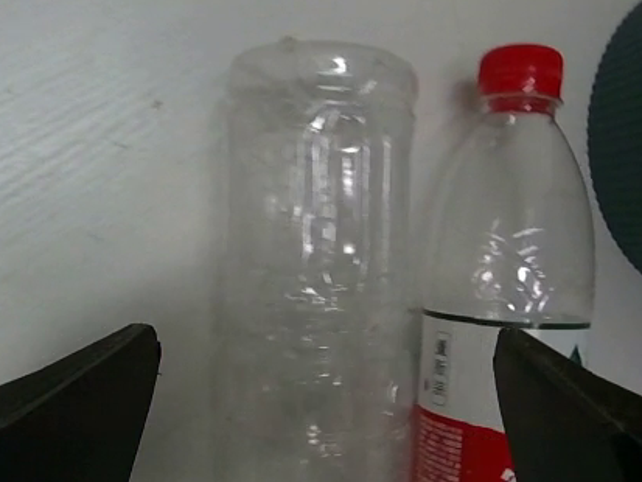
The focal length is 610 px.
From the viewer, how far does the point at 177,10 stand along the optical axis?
224 millimetres

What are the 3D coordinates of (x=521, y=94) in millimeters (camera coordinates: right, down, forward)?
(74, -54, 226)

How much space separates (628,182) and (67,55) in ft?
0.765

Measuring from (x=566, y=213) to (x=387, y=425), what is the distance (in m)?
0.104

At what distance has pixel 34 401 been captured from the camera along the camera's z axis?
0.096 m

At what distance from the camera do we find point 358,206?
0.697ft

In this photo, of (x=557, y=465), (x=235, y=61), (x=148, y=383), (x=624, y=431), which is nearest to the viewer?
(x=624, y=431)

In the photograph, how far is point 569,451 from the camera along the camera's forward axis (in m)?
0.096

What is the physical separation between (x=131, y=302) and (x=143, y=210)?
1.29 inches

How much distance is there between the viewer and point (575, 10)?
282 mm

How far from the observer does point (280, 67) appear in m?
0.211

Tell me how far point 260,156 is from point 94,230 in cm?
6.3

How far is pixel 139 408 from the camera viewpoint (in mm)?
142

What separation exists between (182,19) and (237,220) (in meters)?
0.075

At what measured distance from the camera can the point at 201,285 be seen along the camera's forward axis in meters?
0.226

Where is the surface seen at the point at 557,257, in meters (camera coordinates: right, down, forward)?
(0.087, 0.006, 0.222)

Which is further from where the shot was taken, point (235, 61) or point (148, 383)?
point (235, 61)

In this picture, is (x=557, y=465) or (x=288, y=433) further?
(x=288, y=433)

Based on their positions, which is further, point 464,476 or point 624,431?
point 464,476

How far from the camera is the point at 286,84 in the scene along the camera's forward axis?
0.685 ft

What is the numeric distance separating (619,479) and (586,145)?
238 millimetres

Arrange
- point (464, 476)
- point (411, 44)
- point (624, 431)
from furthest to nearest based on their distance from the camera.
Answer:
point (411, 44), point (464, 476), point (624, 431)

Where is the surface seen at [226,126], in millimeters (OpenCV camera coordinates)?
(-35, -42, 229)
